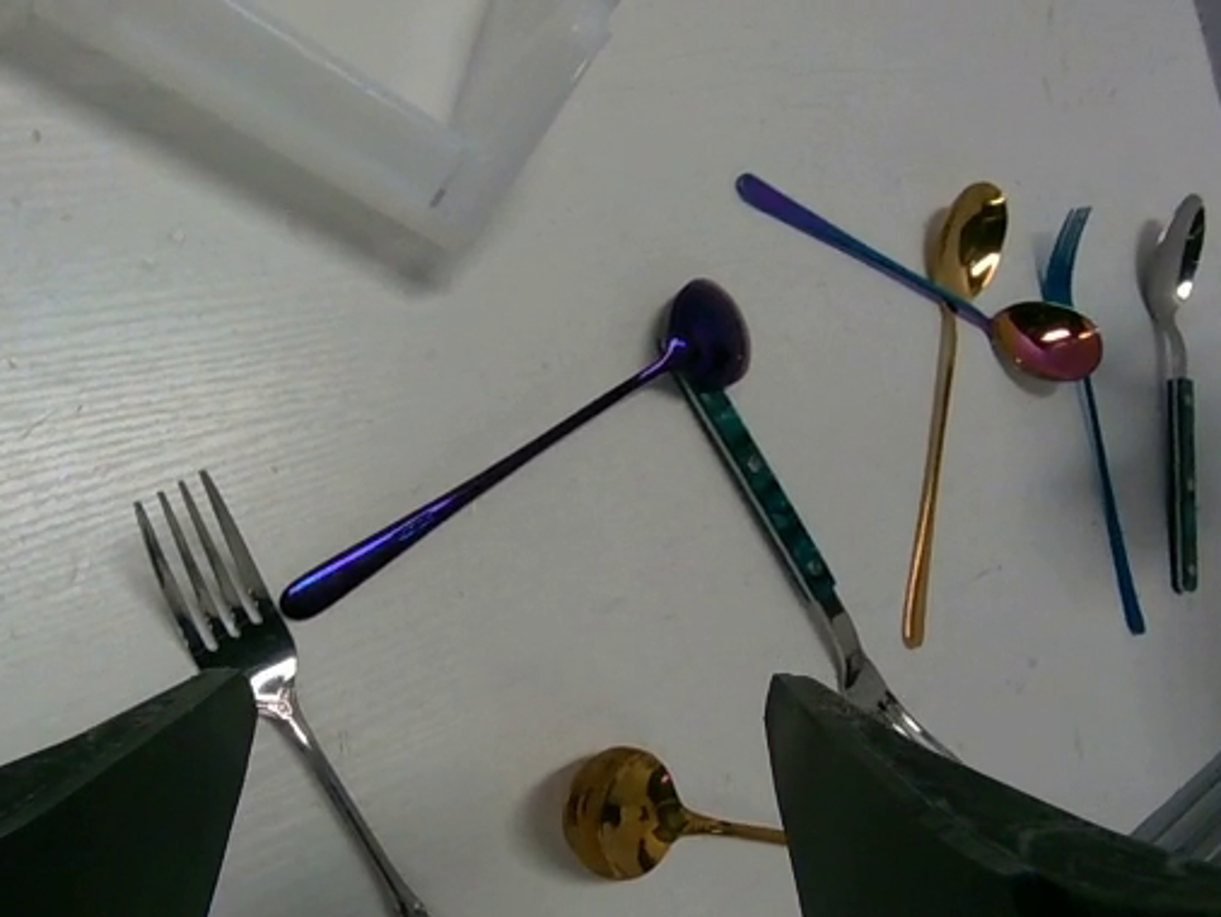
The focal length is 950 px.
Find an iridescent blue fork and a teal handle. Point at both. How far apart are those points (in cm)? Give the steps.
Iridescent blue fork: pixel (1058, 271), depth: about 46.3 cm
Teal handle: pixel (1181, 392), depth: about 50.6 cm
Difference in the image plane: about 10.4 cm
Depth difference = 50.6 - 46.3 = 4.3 cm
Total distance = sqrt(difference in the image plane^2 + depth difference^2) = sqrt(10.4^2 + 4.3^2) = 11.3 cm
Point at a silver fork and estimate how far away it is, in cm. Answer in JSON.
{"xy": [249, 638], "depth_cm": 26.0}
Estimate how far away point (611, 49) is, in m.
0.342
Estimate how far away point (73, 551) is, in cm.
24.1
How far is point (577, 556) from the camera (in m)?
0.318
